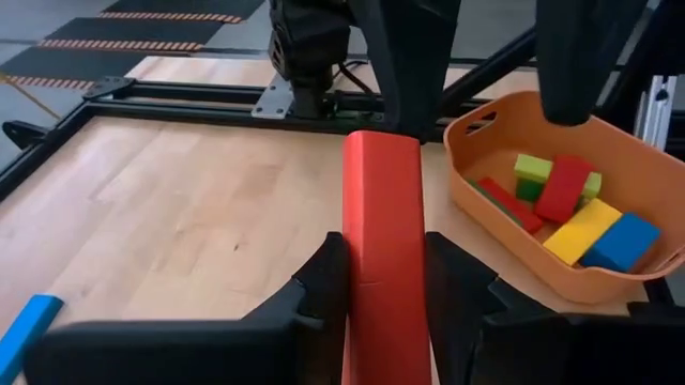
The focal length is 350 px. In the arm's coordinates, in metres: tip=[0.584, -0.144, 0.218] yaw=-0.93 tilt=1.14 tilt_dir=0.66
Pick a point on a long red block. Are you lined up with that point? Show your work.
Long red block: at (383, 224)
Spot straight below the gripper: (377, 256)
Offset right in the picture: about 0.001 m
Offset up in the picture: about 0.000 m
Picture right, in the arm's axes = (cos(yaw), sin(yaw)) = (cos(-0.93), sin(-0.93)) = (0.598, -0.802)
Picture up, in the arm's axes = (-sin(yaw), cos(yaw)) = (0.802, 0.598)
Move = offset right * picture right + offset up * picture up = 0.001 * (0.598, -0.802) + 0.000 * (0.802, 0.598) = (0.001, -0.001) m
Target = tip + move = (0.584, -0.144) + (0.001, -0.001) = (0.585, -0.145) m
Length of the move = sqrt(0.001^2 + (-0.001)^2) = 0.001 m
Lined up (within 0.02 m)? 0.001 < 0.02, so yes
